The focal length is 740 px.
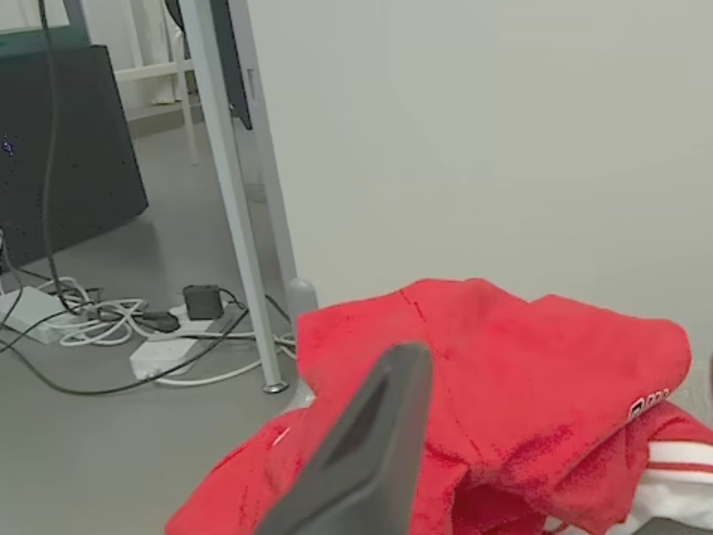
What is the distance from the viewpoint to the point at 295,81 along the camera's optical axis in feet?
2.983

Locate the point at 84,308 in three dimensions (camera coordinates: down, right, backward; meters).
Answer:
(0.082, -0.481, -1.570)

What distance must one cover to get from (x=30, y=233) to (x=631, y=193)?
157.9 centimetres

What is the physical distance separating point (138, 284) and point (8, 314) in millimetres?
228

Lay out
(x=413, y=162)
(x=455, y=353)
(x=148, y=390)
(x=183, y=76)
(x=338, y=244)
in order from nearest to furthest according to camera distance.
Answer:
(x=455, y=353)
(x=413, y=162)
(x=338, y=244)
(x=148, y=390)
(x=183, y=76)

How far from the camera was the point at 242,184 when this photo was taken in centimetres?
115.5

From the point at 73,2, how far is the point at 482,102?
168.5 cm

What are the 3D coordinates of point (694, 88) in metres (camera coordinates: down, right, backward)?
(-0.171, 0.307, -0.639)

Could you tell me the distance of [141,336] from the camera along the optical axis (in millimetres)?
1499

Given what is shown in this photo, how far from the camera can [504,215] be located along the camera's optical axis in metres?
0.810

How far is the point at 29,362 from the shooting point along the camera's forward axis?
1493mm

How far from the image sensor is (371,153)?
885 mm

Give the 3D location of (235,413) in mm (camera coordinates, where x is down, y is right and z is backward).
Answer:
(225, -174, -1217)

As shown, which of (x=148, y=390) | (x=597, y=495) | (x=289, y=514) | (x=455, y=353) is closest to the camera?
(x=289, y=514)

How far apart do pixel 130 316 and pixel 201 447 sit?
0.448m

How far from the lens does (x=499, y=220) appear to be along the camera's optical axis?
81.4 centimetres

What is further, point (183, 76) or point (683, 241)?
point (183, 76)

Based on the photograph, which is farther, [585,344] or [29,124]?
[29,124]

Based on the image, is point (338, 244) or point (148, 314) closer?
point (338, 244)

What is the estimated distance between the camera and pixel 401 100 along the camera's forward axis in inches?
32.88

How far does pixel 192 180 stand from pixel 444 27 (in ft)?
6.026

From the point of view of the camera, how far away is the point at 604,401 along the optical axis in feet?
0.909

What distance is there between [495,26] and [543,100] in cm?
8.6
